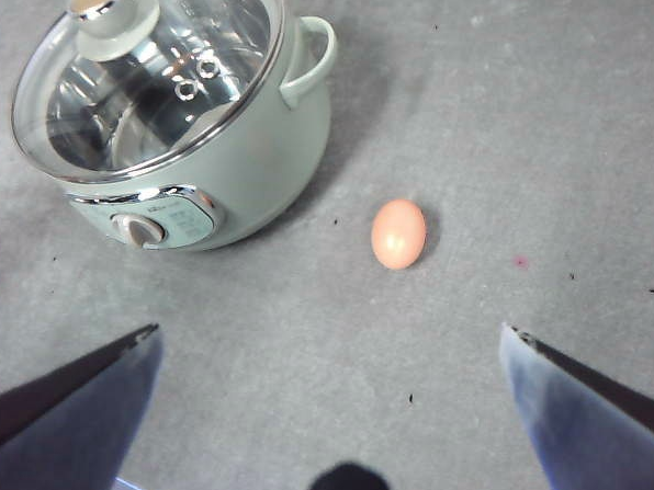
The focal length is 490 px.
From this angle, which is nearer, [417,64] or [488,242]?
[488,242]

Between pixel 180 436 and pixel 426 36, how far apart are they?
43.3cm

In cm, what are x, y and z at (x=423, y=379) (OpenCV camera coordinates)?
(7.0, 9.8, 35.8)

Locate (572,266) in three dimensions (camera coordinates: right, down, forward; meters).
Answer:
(0.181, 0.016, 0.360)

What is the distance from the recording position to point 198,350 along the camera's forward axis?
42.3 centimetres

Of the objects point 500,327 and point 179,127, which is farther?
point 179,127

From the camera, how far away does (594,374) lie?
0.104 metres

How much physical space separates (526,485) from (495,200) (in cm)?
20.9

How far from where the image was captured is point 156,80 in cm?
46.8

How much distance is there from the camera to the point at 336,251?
425 mm

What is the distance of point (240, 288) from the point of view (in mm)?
437

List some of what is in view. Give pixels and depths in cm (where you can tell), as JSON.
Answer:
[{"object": "egg", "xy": [399, 234], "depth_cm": 37.5}, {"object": "pot", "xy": [203, 122]}]

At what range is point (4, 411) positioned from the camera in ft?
0.273

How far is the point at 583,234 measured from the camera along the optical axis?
0.368m

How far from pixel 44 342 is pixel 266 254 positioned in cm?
22.6

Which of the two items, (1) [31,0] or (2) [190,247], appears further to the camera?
(1) [31,0]

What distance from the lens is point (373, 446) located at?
13.77 inches

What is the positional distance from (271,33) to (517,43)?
23.8cm
